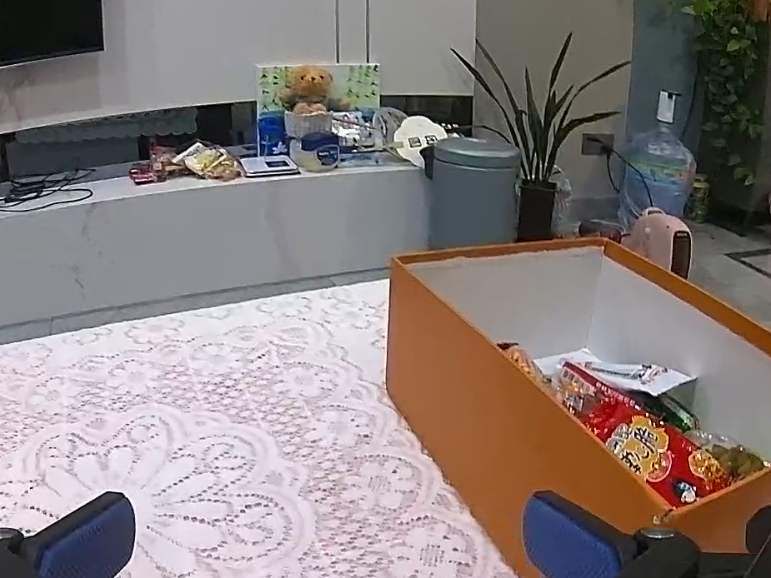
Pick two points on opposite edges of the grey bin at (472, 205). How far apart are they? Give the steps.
Physical span ≈ 23.5 cm
Opposite edges: (430, 193), (516, 188)
Apparent span = √((516 − 430)² + (193 − 188)²) = 86 px
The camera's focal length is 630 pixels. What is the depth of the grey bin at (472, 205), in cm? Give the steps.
Depth = focal length × physical span / apparent span = 630 × 23.5 / 86 = 172.2 cm
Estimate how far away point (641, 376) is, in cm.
43.1
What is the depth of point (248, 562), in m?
0.342
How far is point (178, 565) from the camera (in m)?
0.338
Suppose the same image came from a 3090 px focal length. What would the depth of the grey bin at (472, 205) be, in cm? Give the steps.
Depth = focal length × physical span / apparent span = 3090 × 23.5 / 86 = 844.4 cm
